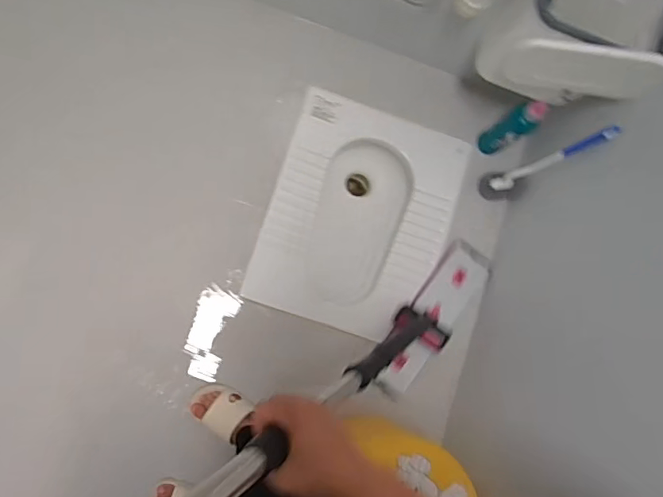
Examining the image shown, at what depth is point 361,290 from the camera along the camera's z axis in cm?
128.5

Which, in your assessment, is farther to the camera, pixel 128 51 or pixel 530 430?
pixel 128 51

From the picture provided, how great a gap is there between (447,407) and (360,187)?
2.081 ft

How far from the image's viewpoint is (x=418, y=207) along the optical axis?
1281 millimetres

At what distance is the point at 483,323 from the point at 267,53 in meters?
0.921

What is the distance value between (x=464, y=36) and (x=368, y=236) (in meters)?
0.509

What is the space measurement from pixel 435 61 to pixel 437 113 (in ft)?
0.442

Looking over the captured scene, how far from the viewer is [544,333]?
105.0cm

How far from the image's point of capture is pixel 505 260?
1.207 meters

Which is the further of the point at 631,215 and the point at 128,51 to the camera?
the point at 128,51

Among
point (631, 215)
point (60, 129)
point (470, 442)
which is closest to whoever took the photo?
point (631, 215)

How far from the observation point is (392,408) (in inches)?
46.59

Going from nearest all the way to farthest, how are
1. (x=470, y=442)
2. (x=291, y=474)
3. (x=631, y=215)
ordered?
(x=291, y=474), (x=631, y=215), (x=470, y=442)

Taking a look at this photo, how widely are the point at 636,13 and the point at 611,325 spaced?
525mm

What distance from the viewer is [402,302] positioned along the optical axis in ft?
4.021

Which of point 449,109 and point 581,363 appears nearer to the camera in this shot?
point 581,363

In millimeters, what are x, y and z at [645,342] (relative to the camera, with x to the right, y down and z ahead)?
(487, 150, 832)

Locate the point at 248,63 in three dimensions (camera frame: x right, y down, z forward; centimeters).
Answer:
(-24.3, -52.6, 142.2)

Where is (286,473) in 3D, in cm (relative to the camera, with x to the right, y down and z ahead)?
(-4.0, 19.3, 41.6)

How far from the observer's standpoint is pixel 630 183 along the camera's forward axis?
3.148 ft

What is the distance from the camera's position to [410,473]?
0.891 metres

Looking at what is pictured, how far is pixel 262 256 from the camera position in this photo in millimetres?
1156

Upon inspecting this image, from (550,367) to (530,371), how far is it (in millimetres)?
51
